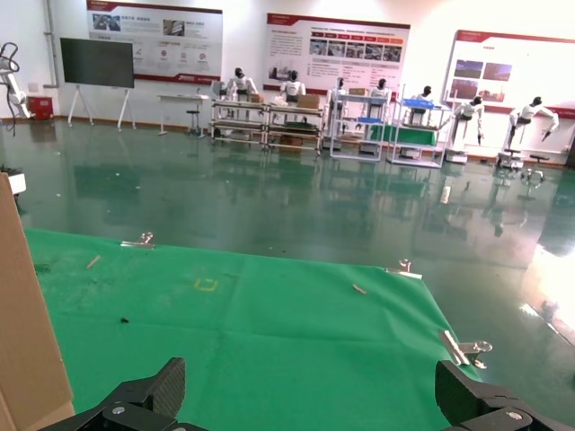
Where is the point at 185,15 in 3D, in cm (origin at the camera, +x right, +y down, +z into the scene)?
(-182.9, -356.1, 613.8)

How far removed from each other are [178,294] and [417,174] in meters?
5.127

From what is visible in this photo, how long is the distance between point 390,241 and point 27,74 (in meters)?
7.273

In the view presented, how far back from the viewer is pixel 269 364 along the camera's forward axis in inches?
18.53

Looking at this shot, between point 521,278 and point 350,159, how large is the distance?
3543 mm

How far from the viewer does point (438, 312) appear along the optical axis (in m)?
0.624

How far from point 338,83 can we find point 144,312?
20.187ft

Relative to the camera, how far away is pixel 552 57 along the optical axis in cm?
552.7

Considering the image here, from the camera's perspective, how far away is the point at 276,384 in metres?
0.437

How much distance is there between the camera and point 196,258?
0.751m

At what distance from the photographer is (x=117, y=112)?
266.49 inches

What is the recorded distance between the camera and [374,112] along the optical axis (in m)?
5.931

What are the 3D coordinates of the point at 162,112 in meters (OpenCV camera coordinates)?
(-2.416, -1.998, 6.655)

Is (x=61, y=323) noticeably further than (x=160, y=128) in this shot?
No

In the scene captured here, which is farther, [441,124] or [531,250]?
[441,124]

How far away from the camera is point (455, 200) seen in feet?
13.778

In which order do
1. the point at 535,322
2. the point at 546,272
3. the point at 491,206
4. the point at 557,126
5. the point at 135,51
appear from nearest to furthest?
the point at 535,322 → the point at 546,272 → the point at 491,206 → the point at 557,126 → the point at 135,51

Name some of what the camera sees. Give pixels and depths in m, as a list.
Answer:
- cardboard panel (27, 341): 0.305 m
